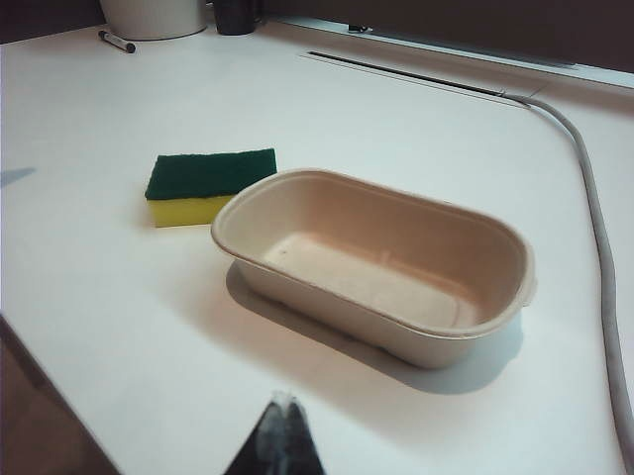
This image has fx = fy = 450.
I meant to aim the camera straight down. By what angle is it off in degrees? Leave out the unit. 53
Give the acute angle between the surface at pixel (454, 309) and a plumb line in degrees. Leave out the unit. 85
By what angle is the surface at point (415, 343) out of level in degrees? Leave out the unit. 75
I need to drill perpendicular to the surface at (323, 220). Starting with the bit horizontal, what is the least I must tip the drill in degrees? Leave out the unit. 20
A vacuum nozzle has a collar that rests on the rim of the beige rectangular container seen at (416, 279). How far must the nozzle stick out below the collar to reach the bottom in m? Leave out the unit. 0.05
